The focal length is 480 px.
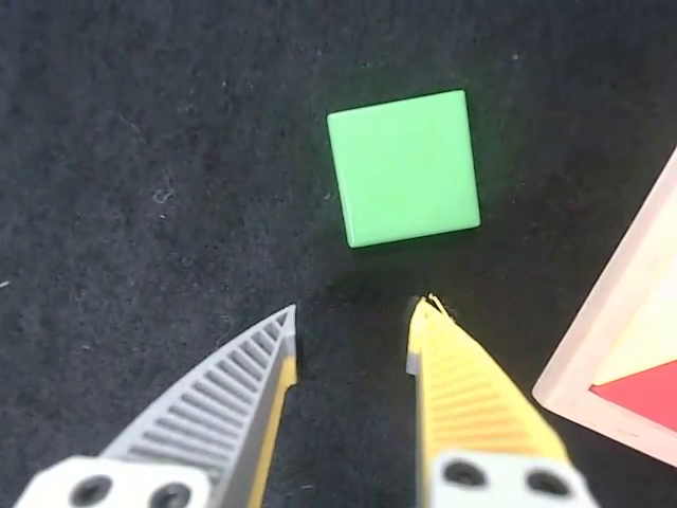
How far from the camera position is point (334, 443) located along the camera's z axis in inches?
5.92

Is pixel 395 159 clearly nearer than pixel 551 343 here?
Yes

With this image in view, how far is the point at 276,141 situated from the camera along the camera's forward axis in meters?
0.131

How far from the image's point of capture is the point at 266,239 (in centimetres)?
13.7

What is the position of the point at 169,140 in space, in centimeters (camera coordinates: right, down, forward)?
(-4.3, -2.9, 13.1)

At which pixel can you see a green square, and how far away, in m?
(404,168), 0.123 m

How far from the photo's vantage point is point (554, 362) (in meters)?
0.142

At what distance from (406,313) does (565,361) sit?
0.047 metres

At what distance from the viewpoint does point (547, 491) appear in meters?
0.071

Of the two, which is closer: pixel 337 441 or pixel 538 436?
pixel 538 436

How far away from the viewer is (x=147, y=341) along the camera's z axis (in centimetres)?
14.3

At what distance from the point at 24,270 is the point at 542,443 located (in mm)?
138

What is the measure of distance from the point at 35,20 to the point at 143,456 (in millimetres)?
113

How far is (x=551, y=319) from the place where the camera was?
142 mm

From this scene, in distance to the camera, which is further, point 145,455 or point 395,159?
point 395,159

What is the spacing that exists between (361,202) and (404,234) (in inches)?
0.56

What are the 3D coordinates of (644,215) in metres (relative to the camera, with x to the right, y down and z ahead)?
(0.088, -0.009, 0.134)

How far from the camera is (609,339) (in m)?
0.137
